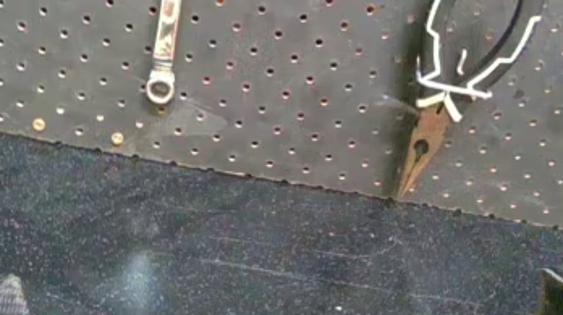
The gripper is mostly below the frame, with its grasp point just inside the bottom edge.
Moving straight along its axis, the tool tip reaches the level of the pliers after 25 centimeters.
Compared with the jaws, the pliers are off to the right.
